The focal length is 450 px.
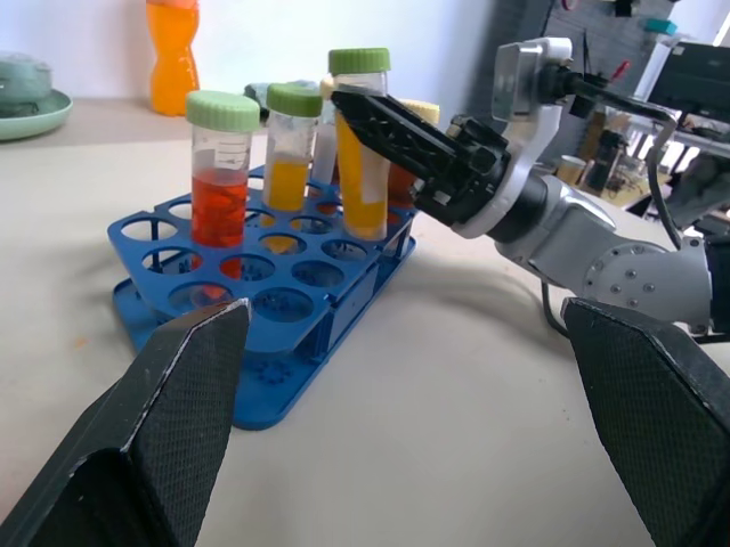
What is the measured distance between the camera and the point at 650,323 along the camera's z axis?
3.00 inches

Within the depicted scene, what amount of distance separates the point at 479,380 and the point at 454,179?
0.114m

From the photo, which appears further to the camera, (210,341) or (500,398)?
(500,398)

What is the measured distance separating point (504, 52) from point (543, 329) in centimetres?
18.0

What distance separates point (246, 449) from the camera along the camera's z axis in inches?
7.17

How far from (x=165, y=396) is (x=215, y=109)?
0.167m

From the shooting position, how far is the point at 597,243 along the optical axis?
272 millimetres

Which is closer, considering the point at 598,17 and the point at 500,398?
the point at 500,398

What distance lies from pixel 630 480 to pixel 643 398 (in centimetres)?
1.6

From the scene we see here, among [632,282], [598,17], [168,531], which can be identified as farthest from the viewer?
[598,17]

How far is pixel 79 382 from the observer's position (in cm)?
19.4

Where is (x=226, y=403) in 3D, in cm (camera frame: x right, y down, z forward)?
(-2.7, 2.5, 8.6)

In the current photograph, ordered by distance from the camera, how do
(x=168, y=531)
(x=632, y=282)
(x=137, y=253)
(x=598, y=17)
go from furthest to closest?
1. (x=598, y=17)
2. (x=632, y=282)
3. (x=137, y=253)
4. (x=168, y=531)

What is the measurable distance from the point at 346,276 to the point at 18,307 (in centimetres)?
16.9

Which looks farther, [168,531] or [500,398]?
[500,398]

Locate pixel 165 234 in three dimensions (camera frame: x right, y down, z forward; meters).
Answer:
(-0.124, -0.026, 0.274)

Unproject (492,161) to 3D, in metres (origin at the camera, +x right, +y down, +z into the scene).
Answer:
(0.069, -0.063, 0.247)

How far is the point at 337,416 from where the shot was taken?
8.16 inches

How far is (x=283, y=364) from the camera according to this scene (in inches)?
8.83

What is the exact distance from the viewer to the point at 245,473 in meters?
0.172

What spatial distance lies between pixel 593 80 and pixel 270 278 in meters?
0.198

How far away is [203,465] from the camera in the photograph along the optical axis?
0.074m

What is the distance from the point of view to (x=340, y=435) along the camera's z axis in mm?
198
